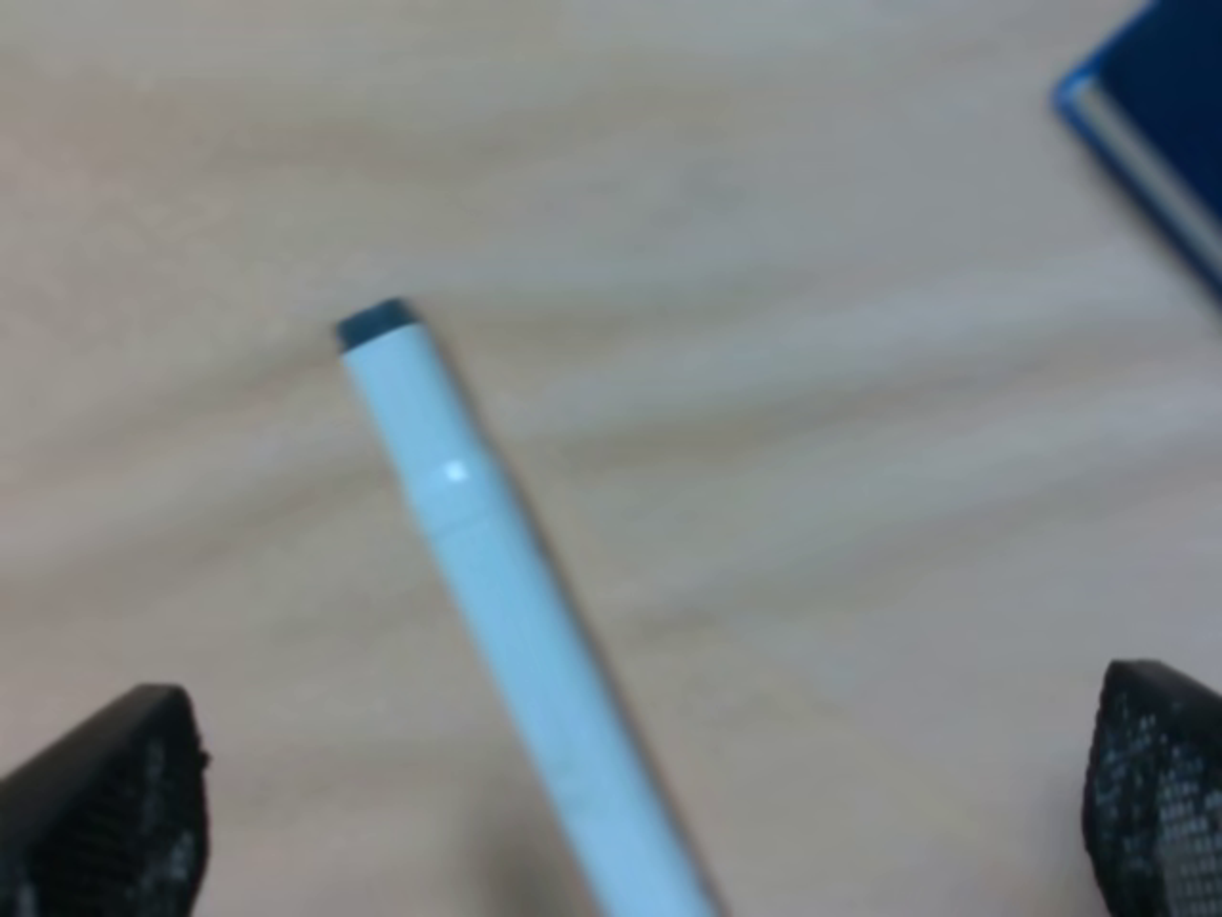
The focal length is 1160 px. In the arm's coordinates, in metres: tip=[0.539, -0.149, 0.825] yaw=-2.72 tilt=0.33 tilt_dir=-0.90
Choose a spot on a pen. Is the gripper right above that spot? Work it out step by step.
Pen: pixel (613, 810)
Going straight down, the gripper lands at: (652, 599)
Offset right in the image ≈ -0.005 m
Offset up in the image ≈ -0.032 m
Image right, in the arm's axes = (cos(yaw), sin(yaw)) = (cos(-2.72), sin(-2.72)) = (-0.912, -0.409)
Image up, in the arm's axes = (-sin(yaw), cos(yaw)) = (0.409, -0.912)
Move = offset right × image right + offset up × image up = -0.005 × (-0.912, -0.409) + (-0.032) × (0.409, -0.912) = (-0.009, 0.031) m
Goal = tip + move = (0.539, -0.149) + (-0.009, 0.031) = (0.530, -0.118) m
Length of the move = √((-0.009)² + 0.031²) = 0.032 m
Lined up (within 0.02 m)? 0.032 ≥ 0.02, so no
